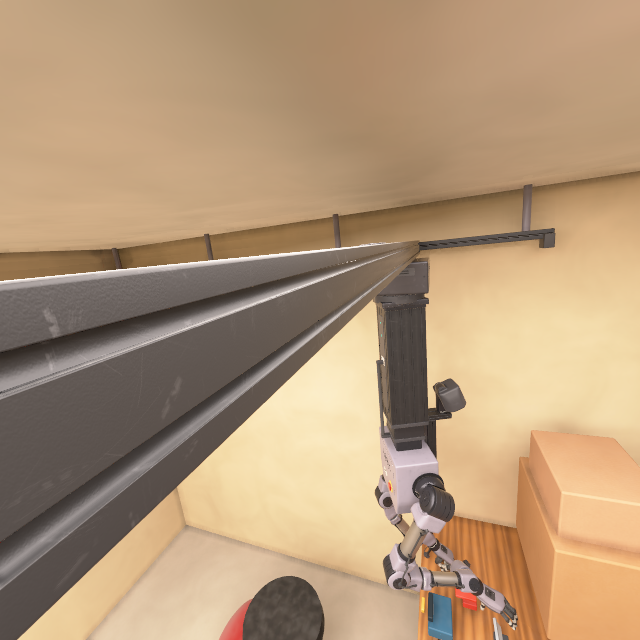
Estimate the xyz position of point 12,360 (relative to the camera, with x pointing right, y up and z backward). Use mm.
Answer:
(-64, -8, -63)

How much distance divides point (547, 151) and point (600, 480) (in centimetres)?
112.6

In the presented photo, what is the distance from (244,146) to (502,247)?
1395mm

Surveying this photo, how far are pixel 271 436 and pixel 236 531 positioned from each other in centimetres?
117.1

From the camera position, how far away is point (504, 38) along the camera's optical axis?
0.291 meters

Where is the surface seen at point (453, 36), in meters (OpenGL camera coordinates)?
(0.124, 0.264, -0.280)

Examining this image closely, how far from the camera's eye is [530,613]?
1.378 m

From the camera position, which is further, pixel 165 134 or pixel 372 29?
pixel 165 134

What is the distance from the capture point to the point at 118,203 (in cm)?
81.0

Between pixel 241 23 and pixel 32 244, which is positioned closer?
pixel 241 23

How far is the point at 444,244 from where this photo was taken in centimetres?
143.6

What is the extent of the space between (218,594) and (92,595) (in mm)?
874

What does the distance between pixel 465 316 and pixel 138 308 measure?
5.632 ft

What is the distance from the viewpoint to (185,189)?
0.738 metres

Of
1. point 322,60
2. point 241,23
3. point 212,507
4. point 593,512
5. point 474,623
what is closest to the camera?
point 241,23

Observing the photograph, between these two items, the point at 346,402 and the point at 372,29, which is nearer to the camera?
the point at 372,29

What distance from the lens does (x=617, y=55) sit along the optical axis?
342 millimetres

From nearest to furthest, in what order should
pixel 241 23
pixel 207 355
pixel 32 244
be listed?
pixel 207 355 < pixel 241 23 < pixel 32 244

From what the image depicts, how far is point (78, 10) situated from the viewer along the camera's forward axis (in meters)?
0.210

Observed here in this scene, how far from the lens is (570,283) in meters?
1.397

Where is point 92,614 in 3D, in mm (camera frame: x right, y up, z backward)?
(-1627, -2106, -2146)

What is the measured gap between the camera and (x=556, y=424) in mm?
1565

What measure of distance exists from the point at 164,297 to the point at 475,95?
0.500 meters
